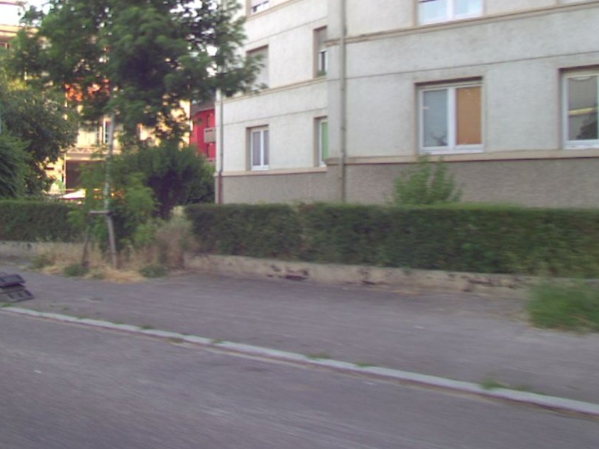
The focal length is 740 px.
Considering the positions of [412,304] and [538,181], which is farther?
[538,181]

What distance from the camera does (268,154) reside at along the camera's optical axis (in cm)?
2876

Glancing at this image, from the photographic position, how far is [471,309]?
969 centimetres

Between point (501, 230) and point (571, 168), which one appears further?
point (571, 168)

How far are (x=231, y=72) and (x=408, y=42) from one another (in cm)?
723

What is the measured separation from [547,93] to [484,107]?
143 centimetres

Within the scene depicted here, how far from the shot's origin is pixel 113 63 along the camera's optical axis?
39.1 ft

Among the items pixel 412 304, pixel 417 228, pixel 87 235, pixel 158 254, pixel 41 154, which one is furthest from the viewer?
pixel 41 154

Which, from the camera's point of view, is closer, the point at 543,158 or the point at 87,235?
the point at 87,235

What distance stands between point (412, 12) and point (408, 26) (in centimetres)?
35

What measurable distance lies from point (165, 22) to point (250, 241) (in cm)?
377

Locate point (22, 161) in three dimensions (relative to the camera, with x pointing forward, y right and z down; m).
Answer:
(24.49, -9.55, -2.08)

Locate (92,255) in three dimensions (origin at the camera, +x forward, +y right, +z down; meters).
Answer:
(13.55, -3.86, 0.58)

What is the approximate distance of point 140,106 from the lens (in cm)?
1153

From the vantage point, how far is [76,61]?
1206 cm

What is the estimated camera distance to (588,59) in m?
16.4

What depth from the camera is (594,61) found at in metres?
16.3

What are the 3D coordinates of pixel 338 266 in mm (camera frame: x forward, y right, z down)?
(11429, 545, 601)

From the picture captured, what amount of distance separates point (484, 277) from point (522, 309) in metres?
0.72

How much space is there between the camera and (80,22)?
12143 mm

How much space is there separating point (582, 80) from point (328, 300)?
12518 mm

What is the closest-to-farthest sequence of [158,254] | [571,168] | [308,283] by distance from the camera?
[308,283] < [158,254] < [571,168]

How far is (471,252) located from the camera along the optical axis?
1055cm
